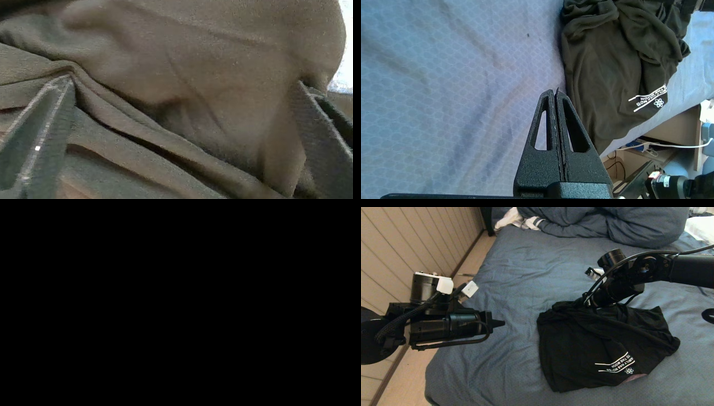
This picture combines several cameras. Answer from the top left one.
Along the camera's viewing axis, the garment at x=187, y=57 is 10 centimetres out.
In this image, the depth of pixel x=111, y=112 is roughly 10 centimetres.
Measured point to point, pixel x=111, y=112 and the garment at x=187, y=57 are 3 centimetres apart.
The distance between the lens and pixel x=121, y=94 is 11 centimetres.
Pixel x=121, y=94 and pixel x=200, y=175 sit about 4 centimetres from each other.
